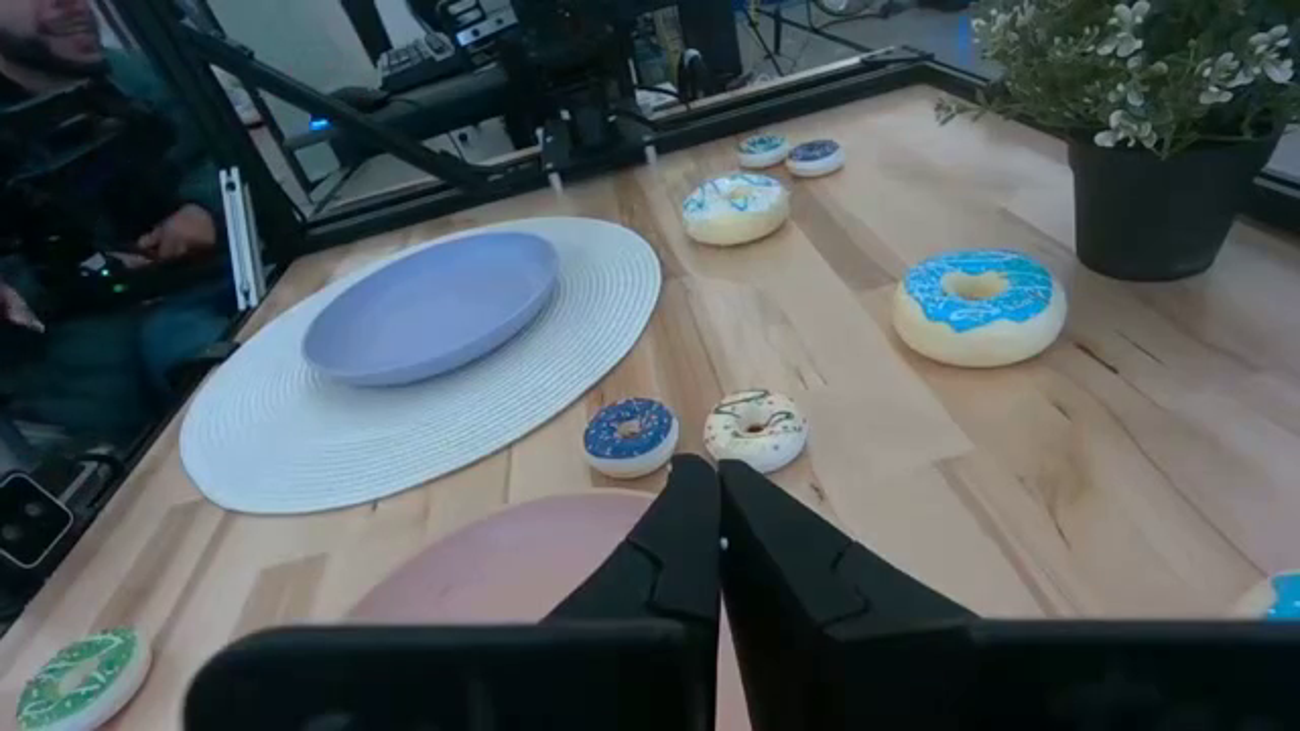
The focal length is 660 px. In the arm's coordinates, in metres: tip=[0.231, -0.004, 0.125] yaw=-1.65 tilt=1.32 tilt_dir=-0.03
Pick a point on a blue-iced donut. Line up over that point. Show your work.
Blue-iced donut: at (630, 439)
Where the gripper would land: below the image
Error right in the image ≈ -0.047 m
Error up in the image ≈ 0.166 m
Image right, in the arm's axes = (cos(yaw), sin(yaw)) = (cos(-1.65), sin(-1.65)) = (-0.079, -0.997)
Image up, in the arm's axes = (-sin(yaw), cos(yaw)) = (0.997, -0.079)
Move = error right * image right + error up * image up = -0.047 * (-0.079, -0.997) + 0.166 * (0.997, -0.079) = (0.169, 0.034) m
Target = tip + move = (0.231, -0.004) + (0.169, 0.034) = (0.400, 0.030) m
Distance to move = sqrt(0.169^2 + 0.034^2) = 0.172 m
Already lined up (within 0.02 m)? 0.172 >= 0.02, so no
